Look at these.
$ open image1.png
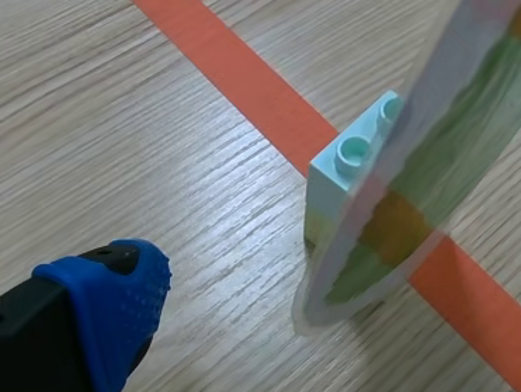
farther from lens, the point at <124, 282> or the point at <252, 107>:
the point at <252, 107>
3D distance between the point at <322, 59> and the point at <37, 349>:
15 cm
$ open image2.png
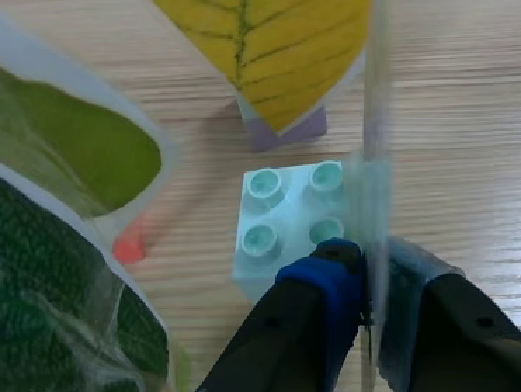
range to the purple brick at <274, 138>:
22 cm
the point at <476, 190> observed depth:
20 cm
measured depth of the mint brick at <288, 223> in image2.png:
16 cm
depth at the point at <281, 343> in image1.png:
15 cm
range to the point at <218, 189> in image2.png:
22 cm
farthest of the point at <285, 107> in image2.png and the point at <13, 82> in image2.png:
the point at <285, 107> in image2.png
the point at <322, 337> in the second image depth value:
12 cm
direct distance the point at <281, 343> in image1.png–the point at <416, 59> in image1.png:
11 cm
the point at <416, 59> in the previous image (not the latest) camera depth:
20 cm
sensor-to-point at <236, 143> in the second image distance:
23 cm
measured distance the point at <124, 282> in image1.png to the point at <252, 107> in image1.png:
10 cm
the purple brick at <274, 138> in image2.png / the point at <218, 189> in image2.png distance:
3 cm
